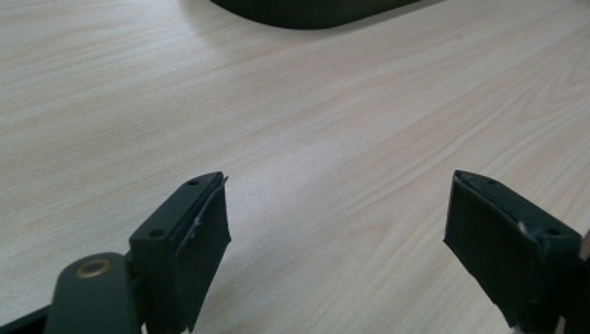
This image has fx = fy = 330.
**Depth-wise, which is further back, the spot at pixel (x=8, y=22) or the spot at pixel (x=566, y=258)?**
spot at pixel (x=8, y=22)

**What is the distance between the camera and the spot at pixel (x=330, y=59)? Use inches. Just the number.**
8.1

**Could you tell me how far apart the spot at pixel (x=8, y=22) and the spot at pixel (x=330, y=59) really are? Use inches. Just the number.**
6.6

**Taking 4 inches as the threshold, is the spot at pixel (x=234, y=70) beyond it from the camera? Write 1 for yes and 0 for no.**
1

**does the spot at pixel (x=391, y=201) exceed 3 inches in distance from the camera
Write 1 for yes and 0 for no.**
1

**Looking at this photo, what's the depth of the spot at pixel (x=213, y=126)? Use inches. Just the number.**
6.5

